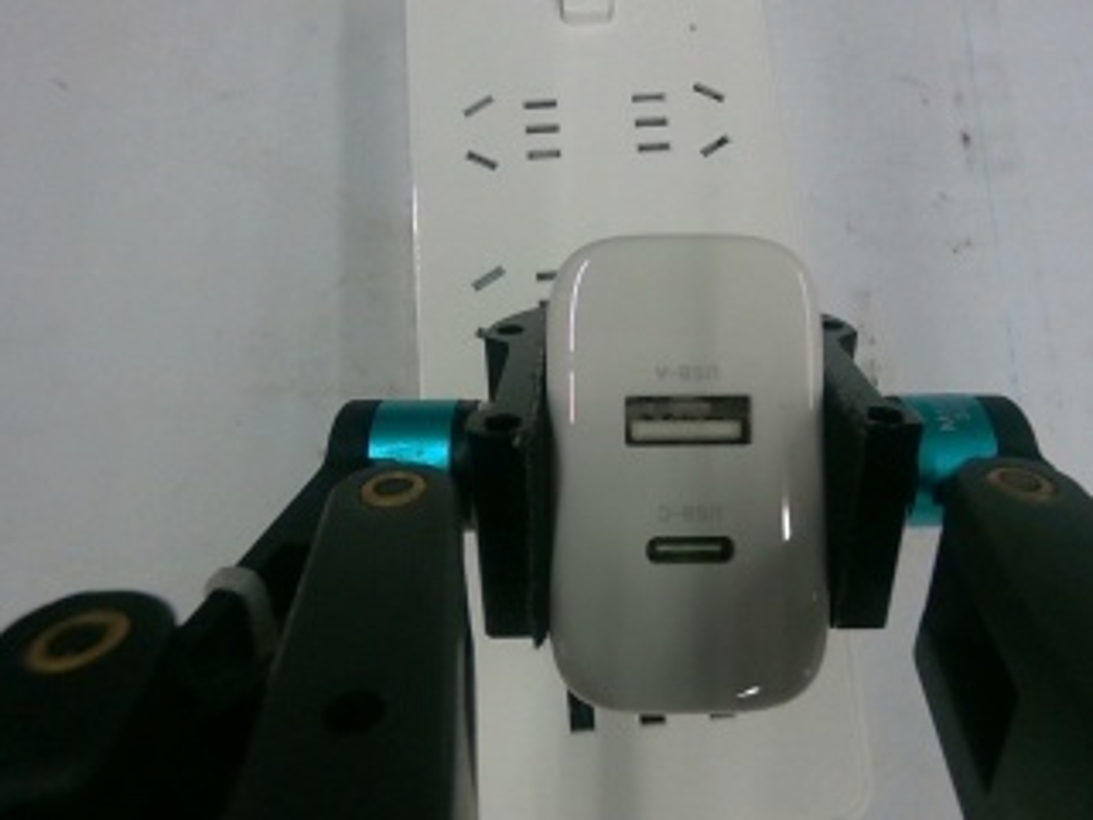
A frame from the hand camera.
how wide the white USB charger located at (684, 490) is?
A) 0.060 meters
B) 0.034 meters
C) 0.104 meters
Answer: B)
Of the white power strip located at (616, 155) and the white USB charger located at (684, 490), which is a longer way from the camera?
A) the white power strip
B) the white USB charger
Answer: A)
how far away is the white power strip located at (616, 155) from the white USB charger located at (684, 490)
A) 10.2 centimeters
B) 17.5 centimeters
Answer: A)
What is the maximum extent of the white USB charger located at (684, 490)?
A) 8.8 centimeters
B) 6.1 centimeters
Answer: B)
